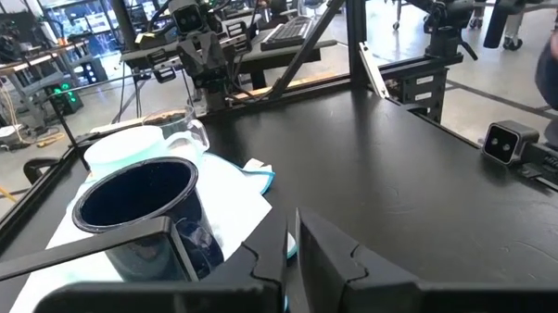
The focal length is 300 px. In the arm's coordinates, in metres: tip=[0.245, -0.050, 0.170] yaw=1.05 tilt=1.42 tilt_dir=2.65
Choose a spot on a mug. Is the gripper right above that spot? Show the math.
Mug: at (146, 191)
Going straight down, the gripper lands: below the image
Offset right in the image ≈ -0.139 m
Offset up in the image ≈ 0.159 m
Image right, in the arm's axes = (cos(yaw), sin(yaw)) = (cos(1.05), sin(1.05)) = (0.498, 0.867)
Image up, in the arm's axes = (-sin(yaw), cos(yaw)) = (-0.867, 0.498)
Move = offset right × image right + offset up × image up = -0.139 × (0.498, 0.867) + 0.159 × (-0.867, 0.498) = (-0.207, -0.041) m
New position = tip + move = (0.245, -0.050) + (-0.207, -0.041) = (0.038, -0.091) m
Distance to move = √((-0.207)² + (-0.041)²) = 0.211 m
Lined up (within 0.02 m)? 0.211 ≥ 0.02, so no
